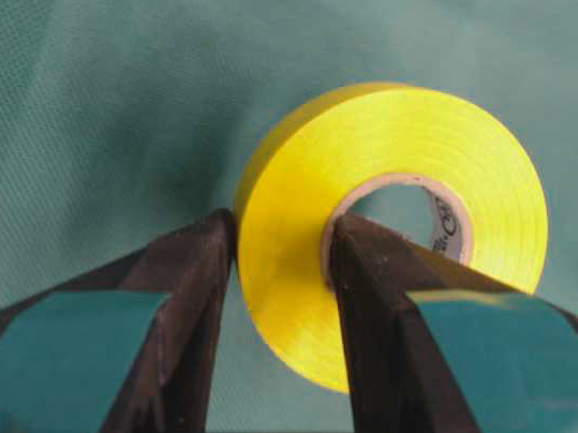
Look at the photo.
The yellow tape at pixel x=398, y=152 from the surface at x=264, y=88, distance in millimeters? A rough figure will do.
60 mm.
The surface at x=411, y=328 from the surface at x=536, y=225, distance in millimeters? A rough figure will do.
71 mm.
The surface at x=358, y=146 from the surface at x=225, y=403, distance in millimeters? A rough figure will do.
105 mm.
